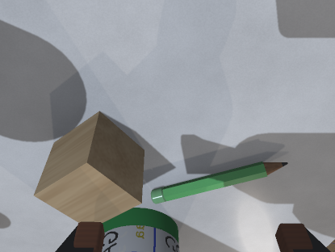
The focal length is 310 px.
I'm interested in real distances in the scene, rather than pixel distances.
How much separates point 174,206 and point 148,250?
1.51 inches

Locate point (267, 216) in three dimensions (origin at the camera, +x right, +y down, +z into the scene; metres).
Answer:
(0.078, 0.070, 0.247)

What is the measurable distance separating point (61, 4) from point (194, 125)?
0.318ft

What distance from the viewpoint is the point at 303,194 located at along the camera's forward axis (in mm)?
230

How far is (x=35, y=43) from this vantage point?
150 mm

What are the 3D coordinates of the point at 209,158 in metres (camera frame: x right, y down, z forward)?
(0.027, 0.021, 0.205)

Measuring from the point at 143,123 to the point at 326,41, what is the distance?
105mm

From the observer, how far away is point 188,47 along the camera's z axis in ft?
0.503

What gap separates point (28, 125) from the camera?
0.184 metres

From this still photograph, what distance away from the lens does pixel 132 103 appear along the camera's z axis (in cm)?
17.5

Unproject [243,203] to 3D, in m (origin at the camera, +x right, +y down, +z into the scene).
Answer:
(0.057, 0.058, 0.237)

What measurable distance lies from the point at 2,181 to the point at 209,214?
0.154m

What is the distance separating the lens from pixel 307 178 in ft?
0.720

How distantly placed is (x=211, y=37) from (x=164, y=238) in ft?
0.485

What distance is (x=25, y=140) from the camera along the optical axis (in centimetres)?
19.1

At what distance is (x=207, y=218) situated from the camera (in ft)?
0.815

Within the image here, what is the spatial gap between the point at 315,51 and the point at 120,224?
17.0 cm

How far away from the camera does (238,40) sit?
5.97 inches
